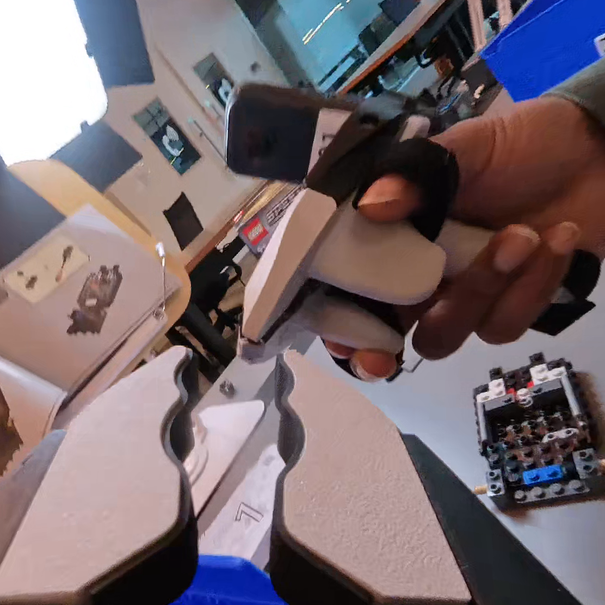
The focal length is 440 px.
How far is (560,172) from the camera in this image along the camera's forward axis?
0.204 m

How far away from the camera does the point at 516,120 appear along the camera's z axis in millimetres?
207

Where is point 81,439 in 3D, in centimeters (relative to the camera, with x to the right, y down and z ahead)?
(-4.6, 2.8, 8.0)

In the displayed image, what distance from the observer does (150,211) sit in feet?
16.612

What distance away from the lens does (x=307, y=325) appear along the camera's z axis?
180mm

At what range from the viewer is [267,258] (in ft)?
0.512

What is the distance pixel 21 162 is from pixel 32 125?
103 mm

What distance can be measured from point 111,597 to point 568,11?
2.454 ft

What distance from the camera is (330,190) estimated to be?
165 millimetres

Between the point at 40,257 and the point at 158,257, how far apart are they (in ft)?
0.390

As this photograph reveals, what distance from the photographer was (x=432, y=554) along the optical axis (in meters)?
0.066

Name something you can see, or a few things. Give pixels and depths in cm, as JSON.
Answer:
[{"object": "white paper bag", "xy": [248, 504], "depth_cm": 34.8}, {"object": "partly built black brick car", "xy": [537, 436], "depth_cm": 25.5}, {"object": "blue bin", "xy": [220, 600], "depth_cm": 18.9}]

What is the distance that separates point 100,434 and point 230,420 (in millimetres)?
446

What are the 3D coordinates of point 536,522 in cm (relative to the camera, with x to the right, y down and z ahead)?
(11.2, 10.9, 21.6)

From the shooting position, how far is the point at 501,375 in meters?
0.302
